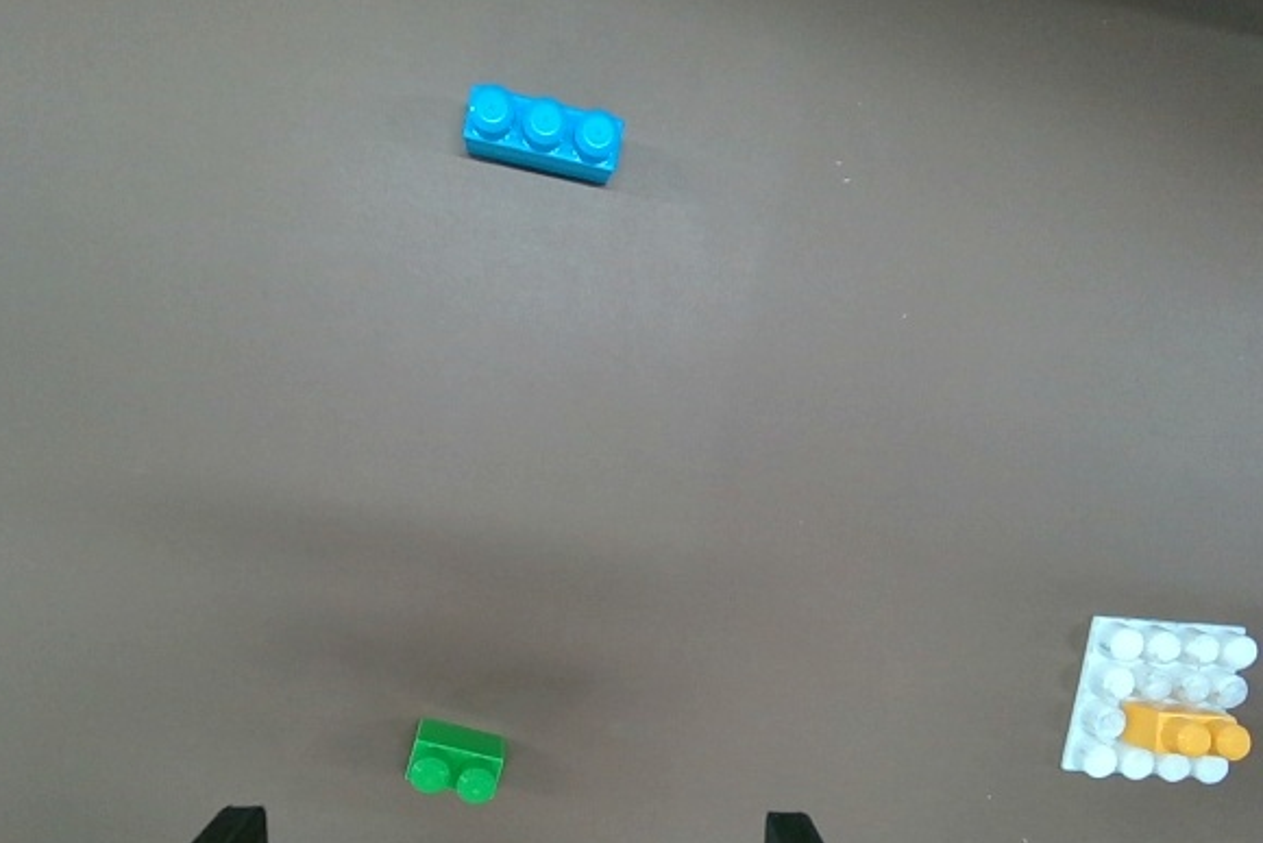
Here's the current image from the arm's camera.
Prompt: To grasp the green brick at 458,761, what opening width is needed (m)? Reply in plain English.
Response: I'd estimate 0.045 m.

Prompt: how long is the thing, the green brick at 458,761
Measure in m. Reply in plain English.
Response: I'd guess 0.064 m.

Prompt: Find the real distance, not the image one, between the blue brick at 545,131 and the green brick at 458,761. Measure in m. Reply in plain English.
Response: It's about 0.408 m.

